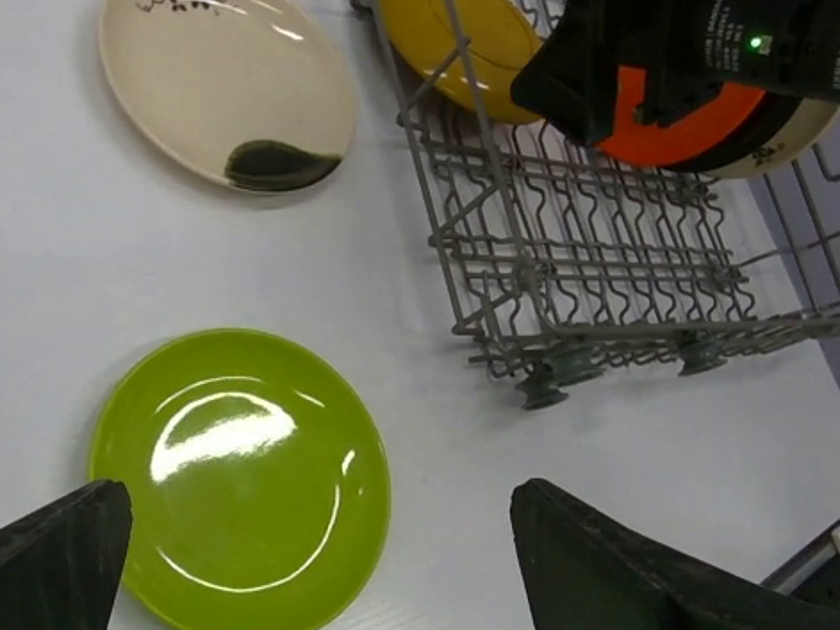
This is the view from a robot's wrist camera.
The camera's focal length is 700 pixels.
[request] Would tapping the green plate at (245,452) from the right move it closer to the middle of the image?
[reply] No
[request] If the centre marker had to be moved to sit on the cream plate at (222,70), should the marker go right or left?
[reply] Left
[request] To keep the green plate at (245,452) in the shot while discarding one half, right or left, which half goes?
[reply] Right
